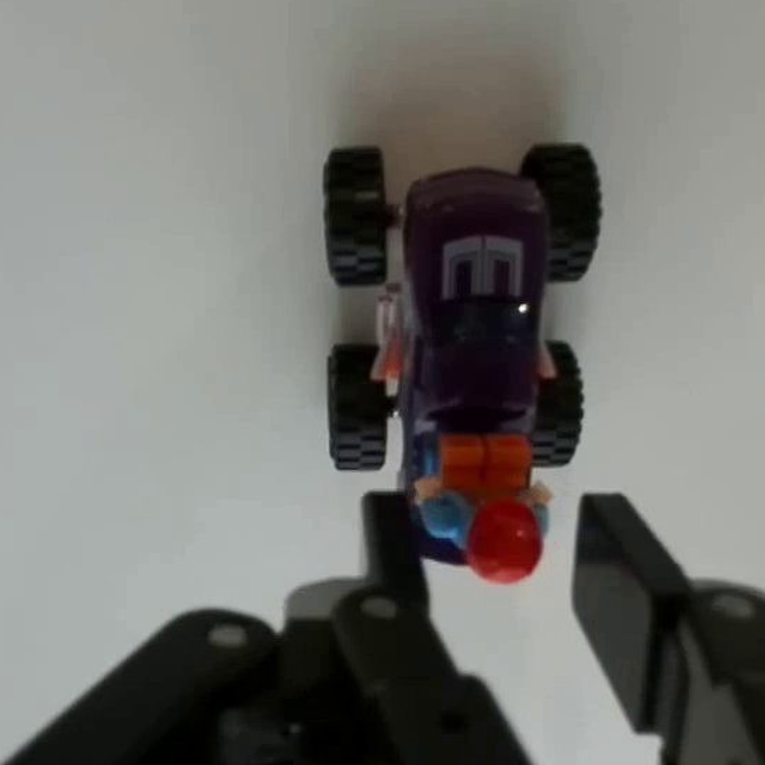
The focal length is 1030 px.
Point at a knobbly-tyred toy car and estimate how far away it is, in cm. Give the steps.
Pixel: (459, 367)
Edges: (462, 169), (467, 564)
Size in pixels = √((467 - 462)² + (564 - 169)²) = 395 px
Physical size ≈ 7.2 cm
Depth = focal length · physical size / size in pixels = 1030 · 7.2 / 395 = 18.8 cm
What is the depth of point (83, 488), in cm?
24.1
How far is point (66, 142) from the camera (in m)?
0.21
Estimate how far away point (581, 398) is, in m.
0.21
